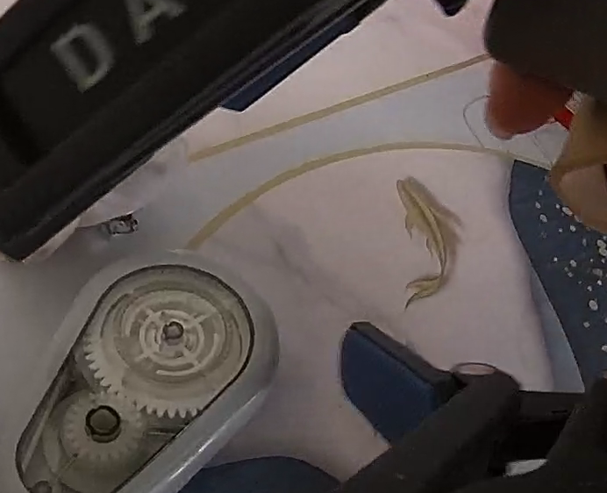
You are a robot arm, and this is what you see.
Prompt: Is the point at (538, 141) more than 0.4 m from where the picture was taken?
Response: No.

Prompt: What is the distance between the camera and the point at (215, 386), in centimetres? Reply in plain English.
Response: The range from the camera to the point at (215, 386) is 14.5 cm.

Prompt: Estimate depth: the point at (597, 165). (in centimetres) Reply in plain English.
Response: Measured from the camera, the point at (597, 165) is 13.2 cm away.

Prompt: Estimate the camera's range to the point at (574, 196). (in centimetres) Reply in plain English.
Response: Measured from the camera, the point at (574, 196) is 14.2 cm away.

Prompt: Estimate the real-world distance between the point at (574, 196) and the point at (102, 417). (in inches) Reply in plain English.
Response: The vector from the point at (574, 196) to the point at (102, 417) has a length of 4.5 in.

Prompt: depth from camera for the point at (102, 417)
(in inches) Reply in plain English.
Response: The distance between the lens and the point at (102, 417) is 5.3 in.

